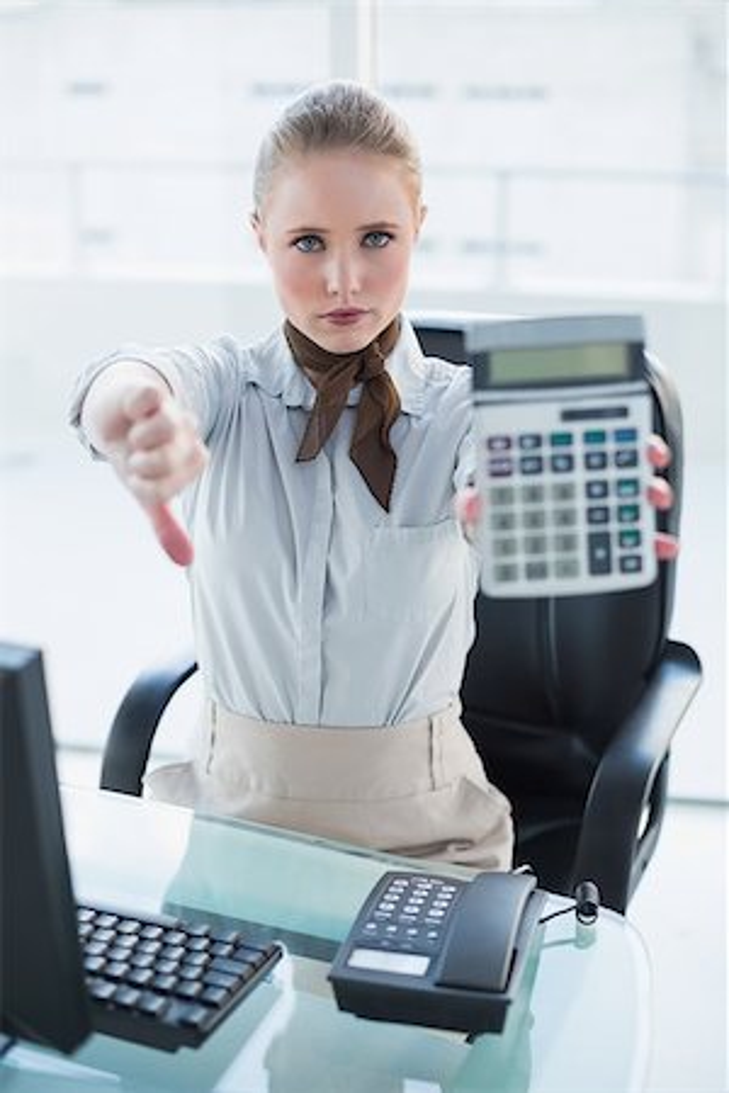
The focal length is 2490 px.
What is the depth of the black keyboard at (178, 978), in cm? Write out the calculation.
Edge pixels: (76, 910), (282, 955)
True span across the view ≈ 14.3 cm
Span in pixels = √((282 - 76)² + (955 - 910)²) = 211 px
Distance = focal length · true span / span in pixels = 2490 · 14.3 / 211 = 168.8 cm
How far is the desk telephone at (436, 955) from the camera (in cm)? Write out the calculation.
Edge pixels: (334, 957), (526, 956)
True span across the view ≈ 13.1 cm
Span in pixels = √((526 - 334)² + (957 - 956)²) = 192 px
Distance = focal length · true span / span in pixels = 2490 · 13.1 / 192 = 169.9 cm
